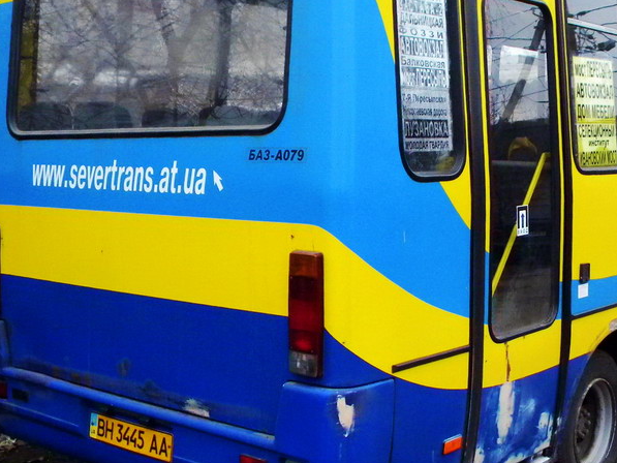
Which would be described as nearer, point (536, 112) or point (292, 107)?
point (292, 107)

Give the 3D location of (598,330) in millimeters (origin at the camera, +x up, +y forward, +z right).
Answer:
(-517, 4944, 1521)

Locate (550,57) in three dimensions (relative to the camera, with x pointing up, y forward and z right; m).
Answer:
(0.84, 4.55, 1.17)

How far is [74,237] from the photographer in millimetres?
4343

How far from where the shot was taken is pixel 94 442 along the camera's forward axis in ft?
14.1

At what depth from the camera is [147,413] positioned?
4052 millimetres

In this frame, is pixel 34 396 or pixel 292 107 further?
pixel 34 396

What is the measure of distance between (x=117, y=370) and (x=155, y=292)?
0.44 meters

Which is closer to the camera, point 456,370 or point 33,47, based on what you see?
point 456,370

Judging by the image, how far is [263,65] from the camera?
3678 millimetres

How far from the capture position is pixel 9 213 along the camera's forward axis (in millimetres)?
4660

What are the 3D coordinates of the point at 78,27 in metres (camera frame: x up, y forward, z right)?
(0.95, 4.49, -1.07)

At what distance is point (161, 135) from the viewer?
13.1 ft

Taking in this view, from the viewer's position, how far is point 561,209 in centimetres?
458

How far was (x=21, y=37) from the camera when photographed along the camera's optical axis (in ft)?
15.6

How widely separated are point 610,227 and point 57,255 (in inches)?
110

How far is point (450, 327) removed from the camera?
3837mm

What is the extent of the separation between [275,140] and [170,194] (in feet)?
1.96

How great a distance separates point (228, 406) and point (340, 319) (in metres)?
0.67

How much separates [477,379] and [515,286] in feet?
1.69

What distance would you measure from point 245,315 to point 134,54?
132 cm
